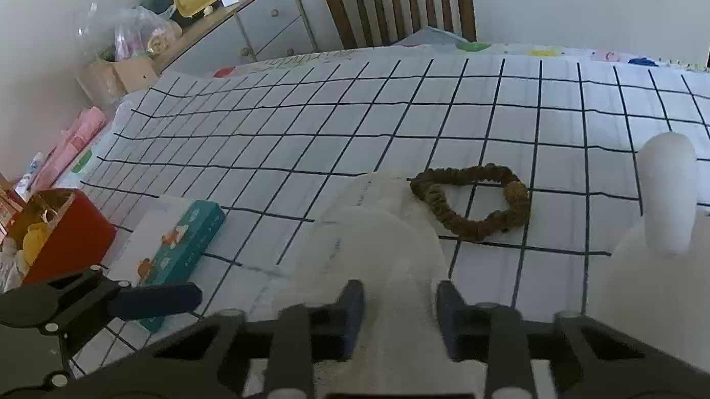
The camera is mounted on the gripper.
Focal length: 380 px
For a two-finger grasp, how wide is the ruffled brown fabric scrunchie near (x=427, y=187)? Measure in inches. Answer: ~2.5 inches
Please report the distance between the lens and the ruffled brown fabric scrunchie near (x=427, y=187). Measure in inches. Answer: ~9.5 inches
